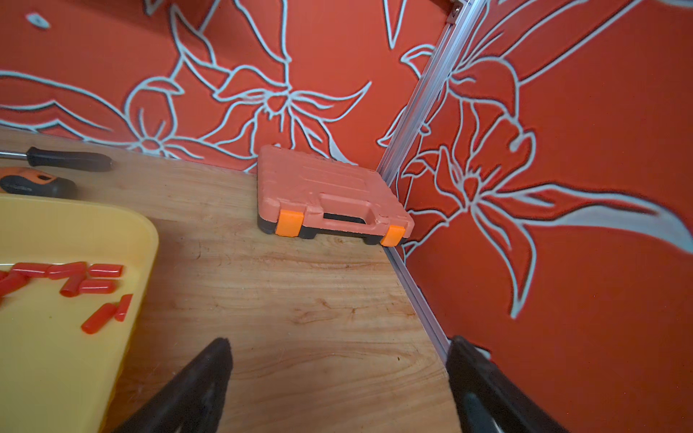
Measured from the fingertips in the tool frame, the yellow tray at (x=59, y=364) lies 206 mm left, 86 mm down and 48 mm forward.
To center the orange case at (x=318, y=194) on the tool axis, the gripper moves 36 mm left and 68 mm down.
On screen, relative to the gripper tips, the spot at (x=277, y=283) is higher.
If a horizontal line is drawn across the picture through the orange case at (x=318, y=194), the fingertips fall below it.
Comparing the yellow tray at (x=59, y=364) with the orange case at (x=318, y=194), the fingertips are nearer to the yellow tray.
